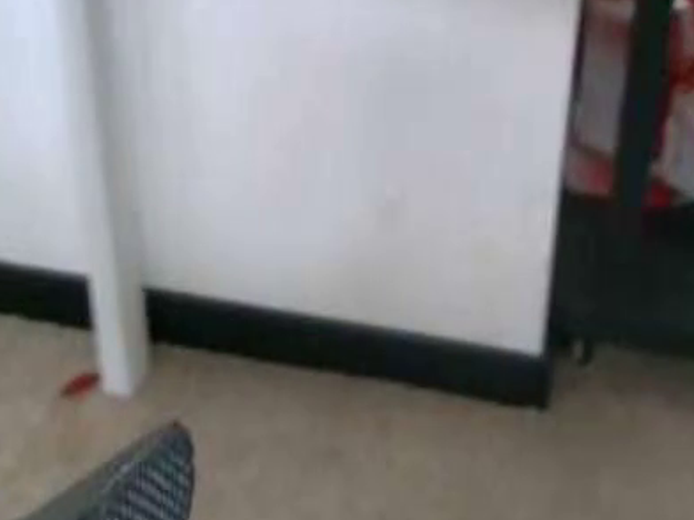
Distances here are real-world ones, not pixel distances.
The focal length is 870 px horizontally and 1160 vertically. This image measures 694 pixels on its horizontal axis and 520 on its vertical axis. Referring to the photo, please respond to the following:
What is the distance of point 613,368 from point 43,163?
64.3 centimetres

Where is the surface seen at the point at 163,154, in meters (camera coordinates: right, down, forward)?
(-0.178, -0.077, 0.913)

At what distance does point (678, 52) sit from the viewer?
969 mm

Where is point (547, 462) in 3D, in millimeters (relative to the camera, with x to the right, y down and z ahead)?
(206, 154, 844)

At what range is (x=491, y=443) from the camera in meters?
0.86

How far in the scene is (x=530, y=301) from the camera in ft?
2.89

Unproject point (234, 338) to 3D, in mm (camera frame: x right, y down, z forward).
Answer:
(-115, 66, 957)

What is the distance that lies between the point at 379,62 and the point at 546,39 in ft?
0.52

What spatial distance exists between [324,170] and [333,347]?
0.486ft

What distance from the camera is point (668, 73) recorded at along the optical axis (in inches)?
39.08

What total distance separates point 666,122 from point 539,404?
0.33 metres

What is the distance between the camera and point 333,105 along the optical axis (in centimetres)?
85.7

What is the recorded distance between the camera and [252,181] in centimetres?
90.0

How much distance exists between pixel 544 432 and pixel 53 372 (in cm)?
51.2

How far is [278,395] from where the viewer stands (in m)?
0.91

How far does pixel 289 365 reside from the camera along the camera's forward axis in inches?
37.43

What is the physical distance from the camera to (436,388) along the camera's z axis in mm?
925

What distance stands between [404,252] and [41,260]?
0.40 metres
